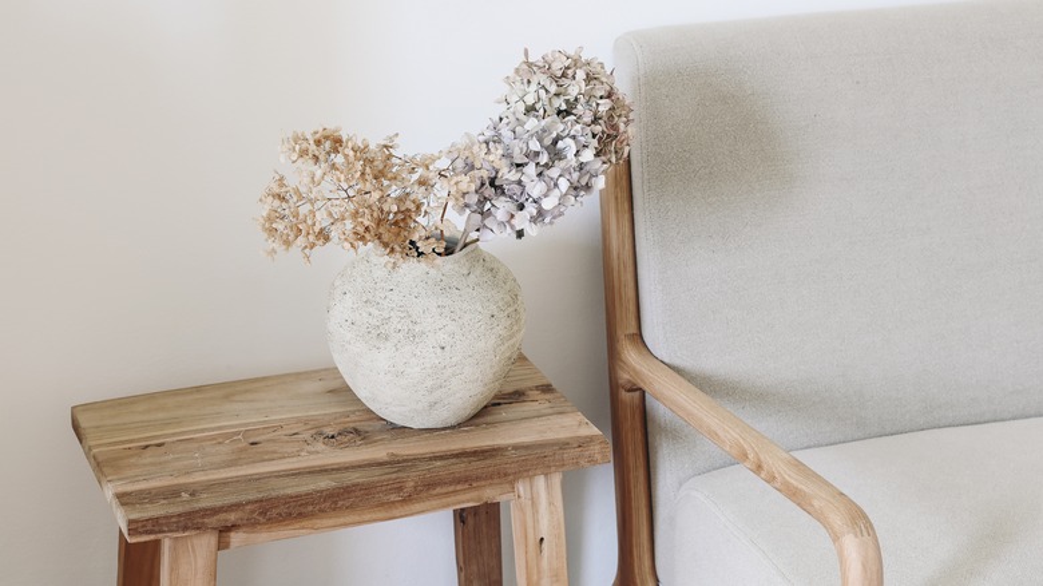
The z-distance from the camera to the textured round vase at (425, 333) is five feet.
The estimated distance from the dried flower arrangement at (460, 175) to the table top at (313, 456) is one foot.
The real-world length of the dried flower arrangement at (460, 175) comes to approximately one foot.
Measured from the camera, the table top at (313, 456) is five feet away.
